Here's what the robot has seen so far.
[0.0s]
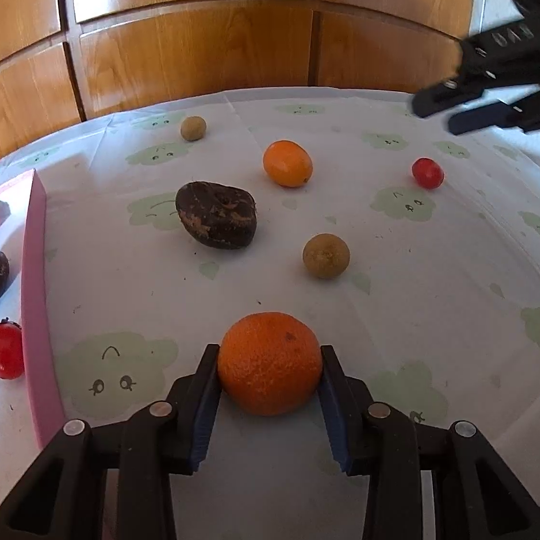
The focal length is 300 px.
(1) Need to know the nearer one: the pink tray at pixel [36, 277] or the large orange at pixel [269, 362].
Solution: When the pink tray at pixel [36, 277] and the large orange at pixel [269, 362] are compared by distance to the camera, the closer is the large orange.
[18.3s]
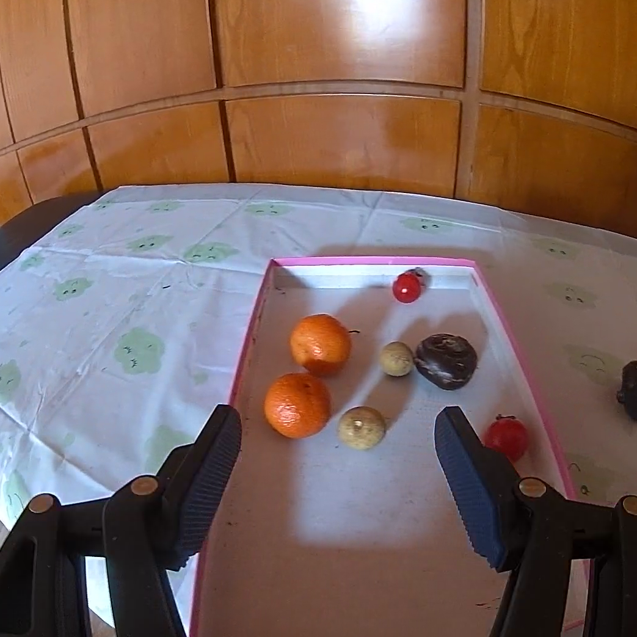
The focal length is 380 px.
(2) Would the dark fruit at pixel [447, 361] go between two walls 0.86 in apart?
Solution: nope
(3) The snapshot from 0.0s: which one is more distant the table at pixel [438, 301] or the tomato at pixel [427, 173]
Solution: Between the table at pixel [438, 301] and the tomato at pixel [427, 173], the greater distance from the camera belongs to the tomato.
